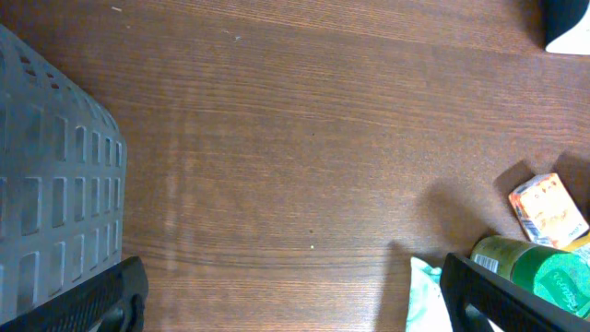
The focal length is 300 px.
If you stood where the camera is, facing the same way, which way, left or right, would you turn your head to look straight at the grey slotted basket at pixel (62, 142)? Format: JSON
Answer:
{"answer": "left"}
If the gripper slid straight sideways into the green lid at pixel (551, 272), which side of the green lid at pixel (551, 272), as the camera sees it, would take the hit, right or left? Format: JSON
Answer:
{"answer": "left"}
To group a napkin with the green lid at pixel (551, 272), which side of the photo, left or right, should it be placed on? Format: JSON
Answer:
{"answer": "right"}
